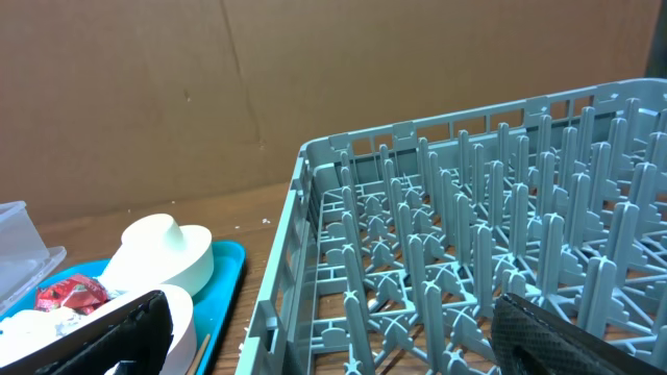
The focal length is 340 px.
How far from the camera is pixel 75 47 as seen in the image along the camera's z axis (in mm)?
546

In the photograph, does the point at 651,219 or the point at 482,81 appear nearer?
the point at 651,219

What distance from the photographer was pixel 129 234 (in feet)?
1.235

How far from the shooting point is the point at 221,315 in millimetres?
338

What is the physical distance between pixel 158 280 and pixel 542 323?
36.6cm

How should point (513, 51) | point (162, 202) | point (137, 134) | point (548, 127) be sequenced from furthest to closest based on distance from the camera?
point (162, 202)
point (137, 134)
point (513, 51)
point (548, 127)

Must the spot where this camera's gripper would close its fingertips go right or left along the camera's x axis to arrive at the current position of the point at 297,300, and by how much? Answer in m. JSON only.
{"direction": "left", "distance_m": 0.026}

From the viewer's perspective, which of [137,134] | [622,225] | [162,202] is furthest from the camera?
[162,202]

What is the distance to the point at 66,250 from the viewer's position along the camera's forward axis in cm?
57.8

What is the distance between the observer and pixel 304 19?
52.0 cm

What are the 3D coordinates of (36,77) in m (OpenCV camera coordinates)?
(-0.500, -0.185, 0.571)

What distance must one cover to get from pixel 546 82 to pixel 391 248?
413mm

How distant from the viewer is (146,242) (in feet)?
1.203

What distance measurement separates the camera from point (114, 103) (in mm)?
588

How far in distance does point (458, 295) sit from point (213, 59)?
498 mm

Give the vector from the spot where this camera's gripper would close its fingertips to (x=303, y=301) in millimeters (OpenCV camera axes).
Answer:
(-23, 65, 196)

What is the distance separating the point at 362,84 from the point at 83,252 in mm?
540

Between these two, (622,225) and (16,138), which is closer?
(622,225)

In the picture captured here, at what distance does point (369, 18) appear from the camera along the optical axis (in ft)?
1.698

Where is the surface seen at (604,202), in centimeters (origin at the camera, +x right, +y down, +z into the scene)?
(32.1, 1.9, 39.1)

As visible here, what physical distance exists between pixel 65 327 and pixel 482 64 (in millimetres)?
656

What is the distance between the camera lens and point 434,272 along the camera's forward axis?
1.064 feet

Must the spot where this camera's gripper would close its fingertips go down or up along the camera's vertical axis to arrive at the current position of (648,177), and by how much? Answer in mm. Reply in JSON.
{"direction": "up", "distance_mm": 43}

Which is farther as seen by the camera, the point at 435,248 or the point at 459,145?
the point at 459,145

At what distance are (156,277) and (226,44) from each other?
37.2cm

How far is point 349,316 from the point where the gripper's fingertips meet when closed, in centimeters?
14.2

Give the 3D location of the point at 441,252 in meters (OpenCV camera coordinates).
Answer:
(0.116, 0.069, 0.352)
